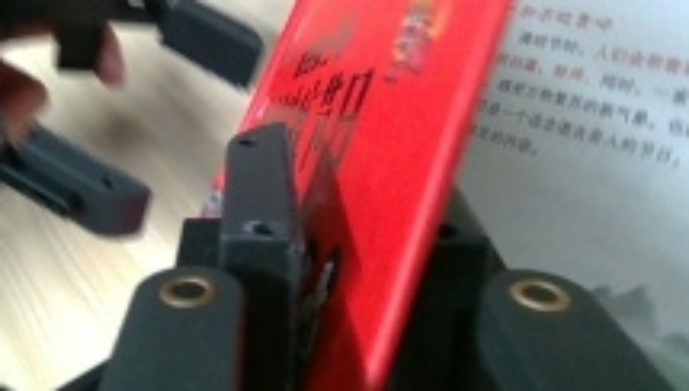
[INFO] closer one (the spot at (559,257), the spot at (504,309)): The spot at (504,309)
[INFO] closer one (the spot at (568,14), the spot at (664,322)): The spot at (664,322)
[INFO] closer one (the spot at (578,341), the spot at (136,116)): The spot at (578,341)
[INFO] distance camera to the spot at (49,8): 22.7 centimetres
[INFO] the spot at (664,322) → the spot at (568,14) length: 9.9 centimetres
